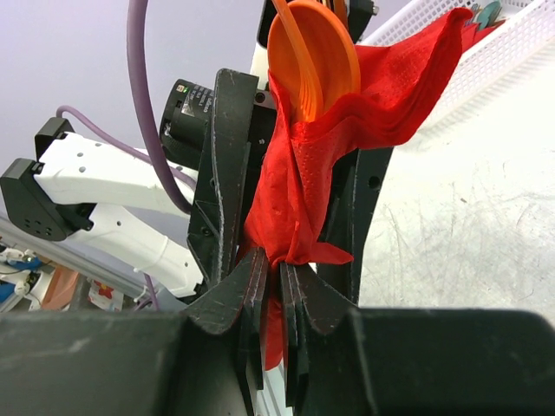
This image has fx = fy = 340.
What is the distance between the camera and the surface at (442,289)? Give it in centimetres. It's roughly 44.0 centimetres from the lens.
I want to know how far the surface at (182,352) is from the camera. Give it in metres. About 0.031 metres.
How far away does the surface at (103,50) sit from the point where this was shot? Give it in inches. Close to 23.9 inches.
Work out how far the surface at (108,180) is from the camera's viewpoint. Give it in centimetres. Its depth is about 33.6 centimetres.
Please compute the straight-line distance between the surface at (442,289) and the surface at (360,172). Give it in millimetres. My estimate is 339 millimetres.
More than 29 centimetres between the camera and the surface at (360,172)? No.
